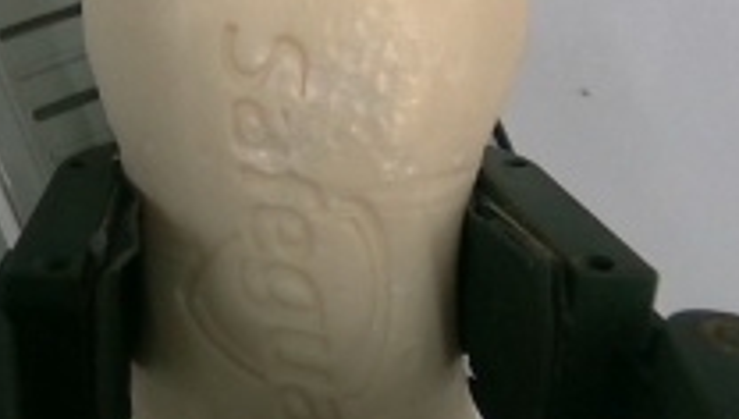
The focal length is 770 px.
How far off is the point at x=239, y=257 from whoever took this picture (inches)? 3.2 inches
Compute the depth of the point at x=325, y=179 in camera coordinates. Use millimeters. 82 millimeters
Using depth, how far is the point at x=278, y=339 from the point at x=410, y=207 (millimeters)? 20 millimeters
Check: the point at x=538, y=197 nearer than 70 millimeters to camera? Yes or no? No
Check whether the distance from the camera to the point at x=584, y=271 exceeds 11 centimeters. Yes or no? No
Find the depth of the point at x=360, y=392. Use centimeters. 8.8 centimeters
